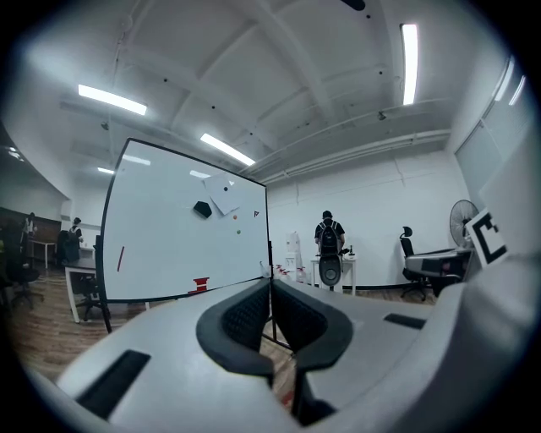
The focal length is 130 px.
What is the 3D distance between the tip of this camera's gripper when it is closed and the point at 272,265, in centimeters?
116.8

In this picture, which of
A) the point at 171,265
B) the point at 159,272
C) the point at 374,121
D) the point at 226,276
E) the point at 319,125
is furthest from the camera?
the point at 319,125

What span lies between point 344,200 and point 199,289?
3076mm

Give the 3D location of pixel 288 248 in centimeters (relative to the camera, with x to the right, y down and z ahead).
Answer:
(45.4, 79.6, 313.9)

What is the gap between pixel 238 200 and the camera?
1037mm

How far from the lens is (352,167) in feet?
8.73

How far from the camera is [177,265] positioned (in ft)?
2.02

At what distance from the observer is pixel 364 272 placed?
2.22 metres

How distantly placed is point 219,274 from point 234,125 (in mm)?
3101

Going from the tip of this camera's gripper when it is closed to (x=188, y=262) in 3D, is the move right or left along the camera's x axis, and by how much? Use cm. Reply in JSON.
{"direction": "left", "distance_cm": 50.3}

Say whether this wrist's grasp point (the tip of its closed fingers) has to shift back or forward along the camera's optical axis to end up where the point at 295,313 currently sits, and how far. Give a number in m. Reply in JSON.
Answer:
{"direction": "back", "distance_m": 0.037}

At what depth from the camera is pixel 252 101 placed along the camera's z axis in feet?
6.63

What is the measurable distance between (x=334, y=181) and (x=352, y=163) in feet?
2.08

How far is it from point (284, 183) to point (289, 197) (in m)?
0.51

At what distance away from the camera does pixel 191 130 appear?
239.0cm

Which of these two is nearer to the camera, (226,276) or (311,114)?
(226,276)

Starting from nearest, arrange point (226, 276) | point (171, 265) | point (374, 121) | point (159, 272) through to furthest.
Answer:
1. point (159, 272)
2. point (171, 265)
3. point (226, 276)
4. point (374, 121)

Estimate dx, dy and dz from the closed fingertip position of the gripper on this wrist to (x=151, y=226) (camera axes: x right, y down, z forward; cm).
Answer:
(-65.3, -0.1, 43.5)

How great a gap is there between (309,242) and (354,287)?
1.43 meters

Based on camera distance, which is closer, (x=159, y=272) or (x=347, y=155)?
(x=159, y=272)

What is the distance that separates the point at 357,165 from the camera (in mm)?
2604

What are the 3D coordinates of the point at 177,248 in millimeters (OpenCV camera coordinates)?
(-542, 184, 634)

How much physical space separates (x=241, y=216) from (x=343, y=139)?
3.18m

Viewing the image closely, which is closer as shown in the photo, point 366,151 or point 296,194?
point 366,151

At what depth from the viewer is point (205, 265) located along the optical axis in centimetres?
74.6

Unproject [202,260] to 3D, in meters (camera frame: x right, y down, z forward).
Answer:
(-0.434, 0.283, 0.735)

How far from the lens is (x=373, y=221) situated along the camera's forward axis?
2281 millimetres
